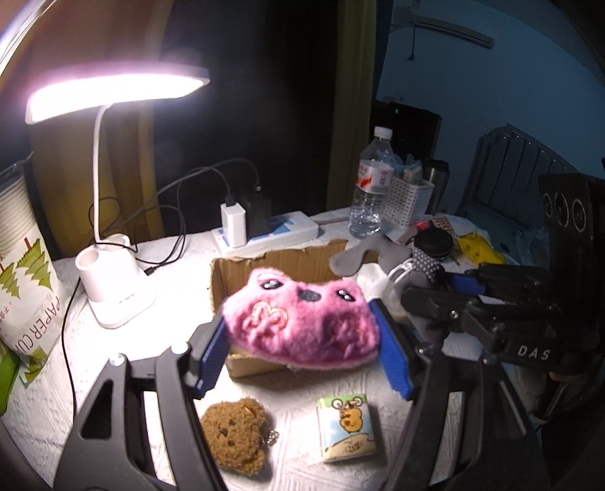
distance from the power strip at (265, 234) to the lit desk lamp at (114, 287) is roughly 26.1 centimeters
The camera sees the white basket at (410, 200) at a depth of 47.9 centimeters.
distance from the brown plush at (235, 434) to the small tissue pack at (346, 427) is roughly 9.4 centimeters
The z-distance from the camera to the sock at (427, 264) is 14.2 centimeters.
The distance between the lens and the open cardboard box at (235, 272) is 27.2 centimeters.
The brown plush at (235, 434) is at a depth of 13.2 centimeters.
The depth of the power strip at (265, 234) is 39.2 centimeters.
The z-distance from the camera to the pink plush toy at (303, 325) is 9.2 centimeters.
